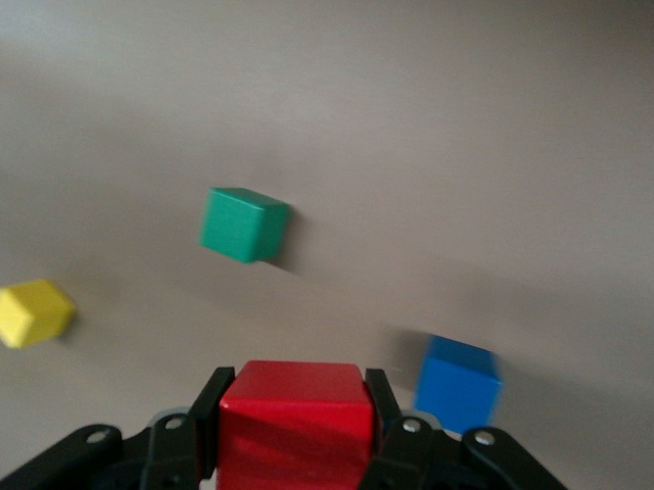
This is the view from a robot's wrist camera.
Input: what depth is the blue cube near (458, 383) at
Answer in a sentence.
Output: The depth of the blue cube near (458, 383) is 27.0 centimetres.
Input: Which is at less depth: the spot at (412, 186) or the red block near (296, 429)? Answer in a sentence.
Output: Of the spot at (412, 186) and the red block near (296, 429), the shallower in depth is the red block near (296, 429).
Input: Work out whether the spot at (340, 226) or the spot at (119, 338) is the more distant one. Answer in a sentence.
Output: Between the spot at (340, 226) and the spot at (119, 338), the more distant from the lens is the spot at (119, 338).
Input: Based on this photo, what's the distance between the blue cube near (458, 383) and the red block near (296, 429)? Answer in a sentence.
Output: The direct distance between the blue cube near (458, 383) and the red block near (296, 429) works out to 17.3 centimetres.
